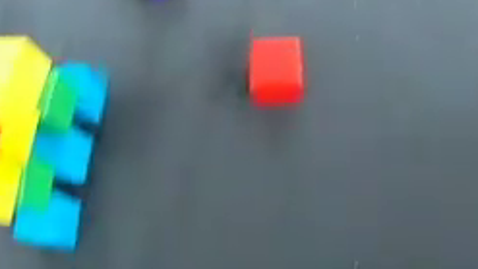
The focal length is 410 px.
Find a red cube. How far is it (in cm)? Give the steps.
Pixel: (275, 60)
Endpoints: (276, 37), (276, 105)
Span in pixels = 105 − 37 = 68 px
True span ≈ 4.1 cm
Distance from the camera = focal length × true span ÷ span in pixels = 410 × 4.1 ÷ 68 = 24.7 cm
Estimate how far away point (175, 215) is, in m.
0.24
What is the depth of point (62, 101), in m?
0.22
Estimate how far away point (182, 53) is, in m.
0.28
